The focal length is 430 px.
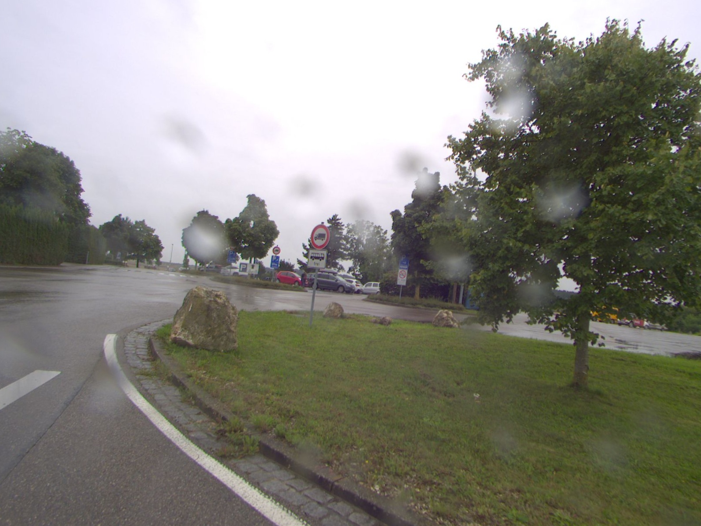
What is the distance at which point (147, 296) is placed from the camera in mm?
13832

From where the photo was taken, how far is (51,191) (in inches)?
1353

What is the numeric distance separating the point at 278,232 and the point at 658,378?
28288 millimetres

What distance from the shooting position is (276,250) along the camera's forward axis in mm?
32554

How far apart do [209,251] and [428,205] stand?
34.1m

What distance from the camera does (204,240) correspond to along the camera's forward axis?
167ft

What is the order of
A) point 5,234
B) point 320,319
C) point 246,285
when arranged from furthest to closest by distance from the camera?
point 246,285 → point 5,234 → point 320,319

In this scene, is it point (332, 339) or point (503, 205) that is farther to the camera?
point (332, 339)

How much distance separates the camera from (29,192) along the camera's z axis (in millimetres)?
32359

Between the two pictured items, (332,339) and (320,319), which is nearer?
(332,339)

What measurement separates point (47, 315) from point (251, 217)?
24.7m

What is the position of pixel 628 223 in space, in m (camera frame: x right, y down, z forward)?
(3.30, -0.45, 4.97)

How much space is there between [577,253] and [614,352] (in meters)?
5.29

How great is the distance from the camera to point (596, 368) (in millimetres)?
8249

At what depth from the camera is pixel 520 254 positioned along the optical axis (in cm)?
562

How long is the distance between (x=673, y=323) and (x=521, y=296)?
2.12 metres

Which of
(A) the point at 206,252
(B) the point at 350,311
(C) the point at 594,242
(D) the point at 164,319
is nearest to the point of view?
(C) the point at 594,242

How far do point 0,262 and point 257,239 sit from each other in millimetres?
14330

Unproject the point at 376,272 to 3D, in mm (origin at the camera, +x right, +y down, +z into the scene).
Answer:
(4788, 1620, 78015)

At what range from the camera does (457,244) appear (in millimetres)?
6994

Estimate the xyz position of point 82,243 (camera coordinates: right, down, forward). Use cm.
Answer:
(-2068, -140, 3475)

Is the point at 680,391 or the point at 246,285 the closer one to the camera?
the point at 680,391

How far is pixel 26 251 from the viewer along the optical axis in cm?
2506
